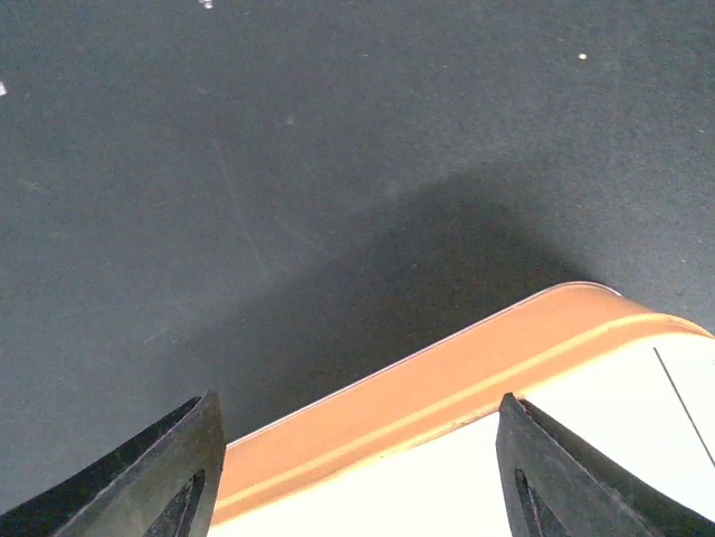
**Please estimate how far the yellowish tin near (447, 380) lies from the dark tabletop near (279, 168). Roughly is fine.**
9 cm

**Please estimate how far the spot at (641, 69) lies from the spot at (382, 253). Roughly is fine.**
10 cm

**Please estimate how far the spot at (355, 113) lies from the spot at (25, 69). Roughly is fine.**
13 cm

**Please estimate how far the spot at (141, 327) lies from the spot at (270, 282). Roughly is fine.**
6 cm

